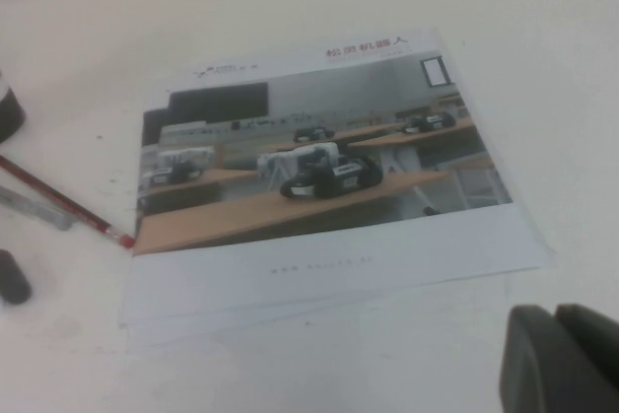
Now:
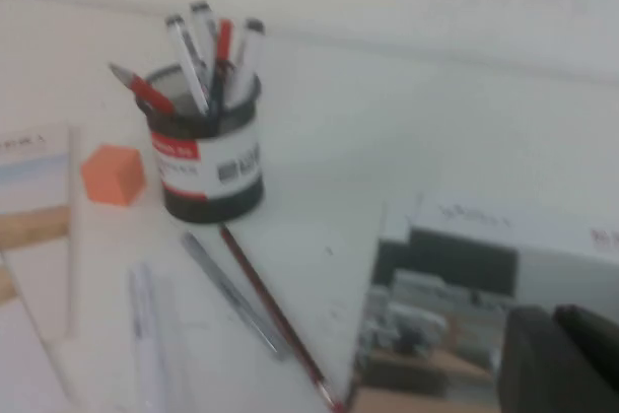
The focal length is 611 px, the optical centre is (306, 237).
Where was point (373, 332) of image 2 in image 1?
[150, 178]
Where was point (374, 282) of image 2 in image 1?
[146, 144]
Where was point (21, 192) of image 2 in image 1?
out of view
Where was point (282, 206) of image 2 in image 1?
[46, 119]
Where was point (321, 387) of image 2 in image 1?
[109, 232]
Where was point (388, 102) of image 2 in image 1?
[134, 14]
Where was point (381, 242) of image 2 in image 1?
[145, 114]
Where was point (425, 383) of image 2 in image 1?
[202, 196]
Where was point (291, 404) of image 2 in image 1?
[83, 254]
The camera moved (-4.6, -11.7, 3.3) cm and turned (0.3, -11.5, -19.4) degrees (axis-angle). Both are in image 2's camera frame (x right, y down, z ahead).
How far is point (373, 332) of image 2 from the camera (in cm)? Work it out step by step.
Same point in image 1: (150, 178)
Lens distortion: small
With the camera's turn undone = (150, 178) rotated by (-0.3, 11.5, 19.4) degrees = (301, 156)
Disparity in y = 156 − 332 = -176 px
Pixels from centre = 156 − 237 = -81 px
Depth = (focal length × move down − pixels from centre × move ahead) / disparity = (611 × (-11.7) − (-81) × 3.3) / (-176) = (-7148.7 − (-267.3)) / (-176) = -6881.4 / (-176) = 39.1 cm
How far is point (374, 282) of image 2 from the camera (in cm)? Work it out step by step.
Same point in image 1: (146, 144)
Lens distortion: small
With the camera's turn undone = (146, 144) rotated by (-0.3, 11.5, 19.4) degrees = (308, 123)
Disparity in y = 123 − 282 = -159 px
Pixels from centre = 123 − 237 = -114 px
Depth = (focal length × move down − pixels from centre × move ahead) / disparity = (611 × (-11.7) − (-114) × 3.3) / (-159) = (-7148.7 − (-376.2)) / (-159) = -6772.5 / (-159) = 42.6 cm
